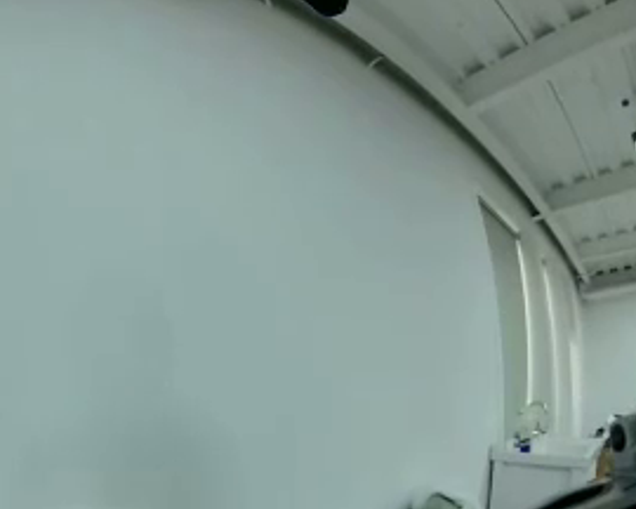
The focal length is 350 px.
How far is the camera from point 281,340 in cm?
92.0

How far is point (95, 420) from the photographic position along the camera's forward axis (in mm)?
537

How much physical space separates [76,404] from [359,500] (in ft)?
2.91

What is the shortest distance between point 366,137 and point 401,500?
1338 millimetres

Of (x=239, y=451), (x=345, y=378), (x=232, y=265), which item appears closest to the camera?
(x=239, y=451)

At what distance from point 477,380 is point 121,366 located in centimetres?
158.6

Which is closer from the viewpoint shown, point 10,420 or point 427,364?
point 10,420

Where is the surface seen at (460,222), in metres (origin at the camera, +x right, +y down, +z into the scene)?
(0.702, -0.171, 1.918)

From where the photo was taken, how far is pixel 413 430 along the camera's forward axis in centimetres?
123.2

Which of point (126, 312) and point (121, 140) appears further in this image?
point (121, 140)

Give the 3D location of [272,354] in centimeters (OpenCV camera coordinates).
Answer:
(-10.6, 24.8, 88.6)

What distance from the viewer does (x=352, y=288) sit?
1.17 m

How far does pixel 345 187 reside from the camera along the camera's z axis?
1.31 metres

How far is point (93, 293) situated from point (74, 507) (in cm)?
45.3

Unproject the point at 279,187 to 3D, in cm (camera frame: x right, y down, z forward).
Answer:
(-10.6, -19.7, 109.2)

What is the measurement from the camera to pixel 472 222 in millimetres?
2033

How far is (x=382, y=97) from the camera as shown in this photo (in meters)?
1.77

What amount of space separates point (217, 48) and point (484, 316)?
162.1 cm

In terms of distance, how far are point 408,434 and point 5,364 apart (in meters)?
1.25

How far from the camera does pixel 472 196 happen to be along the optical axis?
7.027 ft

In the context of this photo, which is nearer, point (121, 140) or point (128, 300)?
point (128, 300)

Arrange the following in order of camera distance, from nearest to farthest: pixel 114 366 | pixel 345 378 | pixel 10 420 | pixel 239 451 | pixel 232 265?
pixel 10 420 < pixel 114 366 < pixel 239 451 < pixel 232 265 < pixel 345 378

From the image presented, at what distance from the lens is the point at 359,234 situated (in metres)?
1.28
